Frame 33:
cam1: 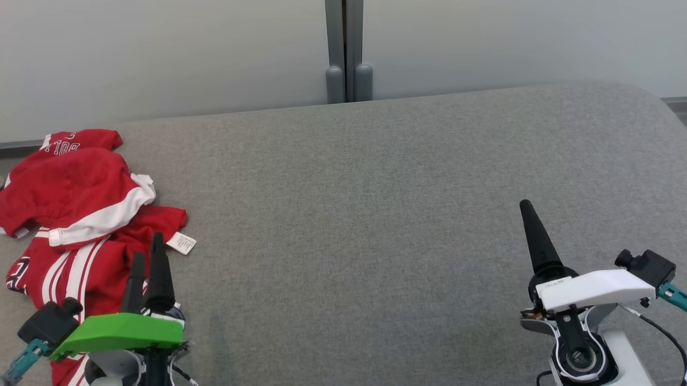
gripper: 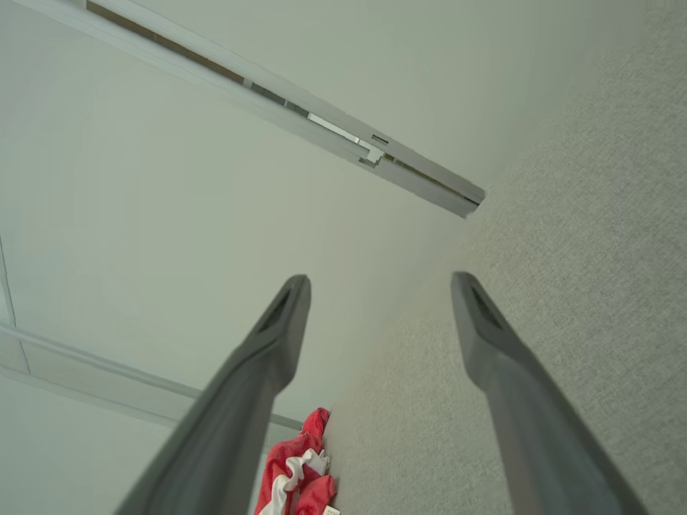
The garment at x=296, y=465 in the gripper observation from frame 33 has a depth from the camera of 51 centimeters.
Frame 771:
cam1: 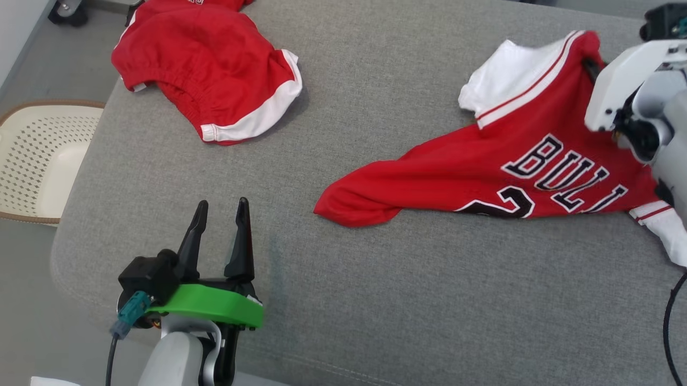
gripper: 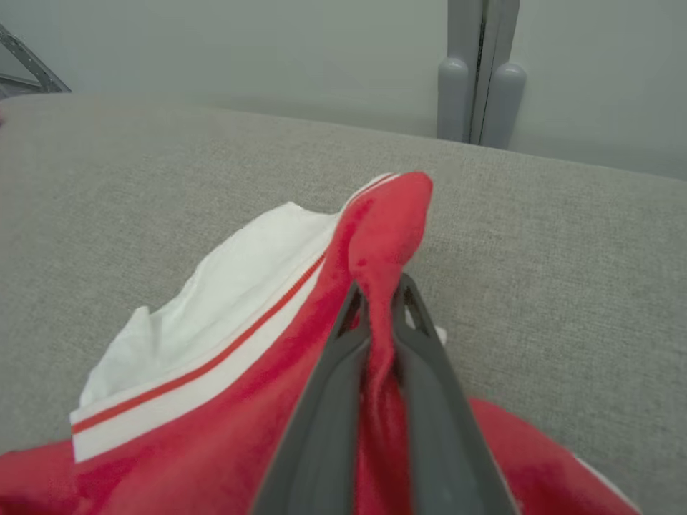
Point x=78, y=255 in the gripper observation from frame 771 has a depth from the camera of 23 centimeters.
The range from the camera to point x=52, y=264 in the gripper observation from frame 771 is 23 centimeters.
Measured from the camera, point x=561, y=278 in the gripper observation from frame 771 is 16 centimeters away.
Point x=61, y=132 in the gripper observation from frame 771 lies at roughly 32 centimeters from the camera.
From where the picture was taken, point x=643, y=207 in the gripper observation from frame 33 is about 20 centimeters away.
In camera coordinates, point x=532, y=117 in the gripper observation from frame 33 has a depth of 62 centimeters.
